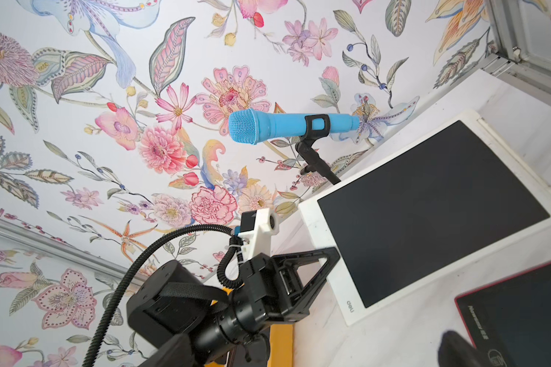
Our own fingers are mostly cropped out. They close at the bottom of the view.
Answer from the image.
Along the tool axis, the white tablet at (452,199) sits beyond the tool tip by 18.7 cm.
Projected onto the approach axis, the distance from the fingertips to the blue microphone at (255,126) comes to 30.7 cm.
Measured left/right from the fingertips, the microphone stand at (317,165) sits 0.8 cm to the right.
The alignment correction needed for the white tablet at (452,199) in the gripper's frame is 15.3 cm to the right and 2.0 cm down.
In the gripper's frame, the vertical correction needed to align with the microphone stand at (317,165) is 3.8 cm down.
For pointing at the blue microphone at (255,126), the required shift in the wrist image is up.
